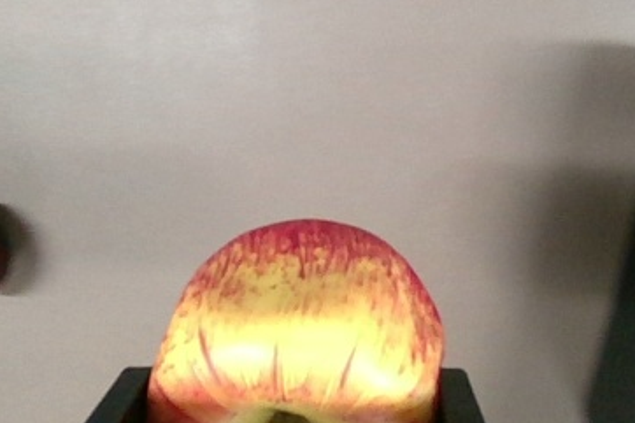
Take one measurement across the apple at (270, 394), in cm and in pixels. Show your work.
Physical span ≈ 5.7 cm
Opposite edges: (150, 386), (435, 407)
Span in the image = √((435 − 150)² + (407 − 386)²) = 286 px
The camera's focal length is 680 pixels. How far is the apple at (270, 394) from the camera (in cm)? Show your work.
Distance = focal length × physical span / span in the image = 680 × 5.7 / 286 = 13.6 cm
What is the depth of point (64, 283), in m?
0.433
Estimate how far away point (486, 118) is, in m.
0.381
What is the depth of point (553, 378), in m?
0.399
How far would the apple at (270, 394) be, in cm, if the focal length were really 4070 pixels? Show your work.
Distance = focal length × physical span / span in the image = 4070 × 5.7 / 286 = 81.1 cm
